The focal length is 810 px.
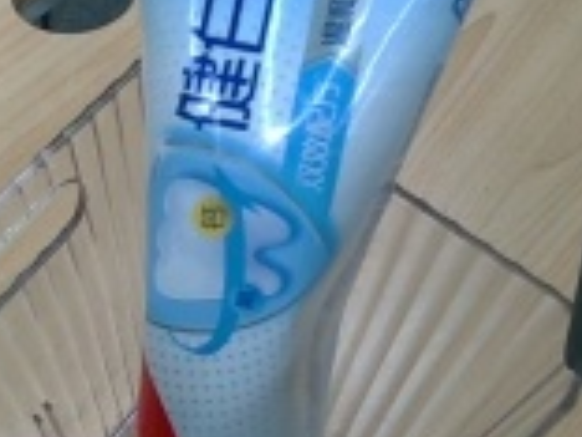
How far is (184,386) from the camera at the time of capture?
0.114 m

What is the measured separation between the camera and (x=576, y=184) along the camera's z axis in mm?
285

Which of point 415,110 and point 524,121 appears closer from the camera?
point 415,110

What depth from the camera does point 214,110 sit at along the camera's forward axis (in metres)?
0.110

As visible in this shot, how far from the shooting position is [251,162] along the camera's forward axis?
10.9cm

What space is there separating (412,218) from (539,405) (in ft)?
0.120

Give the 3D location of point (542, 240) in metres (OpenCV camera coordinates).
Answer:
(0.080, 0.008, 0.271)

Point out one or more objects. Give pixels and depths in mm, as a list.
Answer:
- toothpaste tube (289, 173): 109 mm
- tub (50, 218): 139 mm

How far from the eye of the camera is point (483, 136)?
11.56 inches

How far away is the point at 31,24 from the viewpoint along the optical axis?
312 millimetres

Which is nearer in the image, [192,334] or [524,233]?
[192,334]

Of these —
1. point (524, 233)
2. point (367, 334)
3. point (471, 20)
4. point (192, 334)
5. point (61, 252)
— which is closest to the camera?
point (192, 334)

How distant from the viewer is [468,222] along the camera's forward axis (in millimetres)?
272

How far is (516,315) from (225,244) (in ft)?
0.186

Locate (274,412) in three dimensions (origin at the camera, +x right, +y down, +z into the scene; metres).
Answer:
(-0.003, 0.029, 0.119)

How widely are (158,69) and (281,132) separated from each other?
0.020 meters

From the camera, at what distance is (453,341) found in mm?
156

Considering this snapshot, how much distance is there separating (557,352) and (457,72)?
7.46 inches
